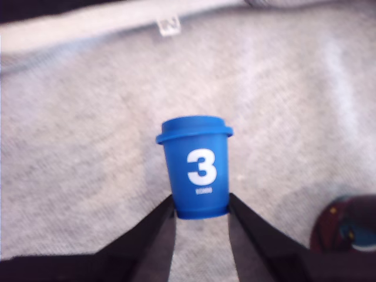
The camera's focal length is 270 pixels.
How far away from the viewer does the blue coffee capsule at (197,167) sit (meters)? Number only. 0.110
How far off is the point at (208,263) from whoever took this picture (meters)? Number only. 0.160
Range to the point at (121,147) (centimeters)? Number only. 16.2
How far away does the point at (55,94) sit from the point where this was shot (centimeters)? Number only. 16.0
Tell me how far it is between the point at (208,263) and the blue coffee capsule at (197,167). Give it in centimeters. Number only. 8.1
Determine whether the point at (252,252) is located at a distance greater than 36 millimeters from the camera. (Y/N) Y
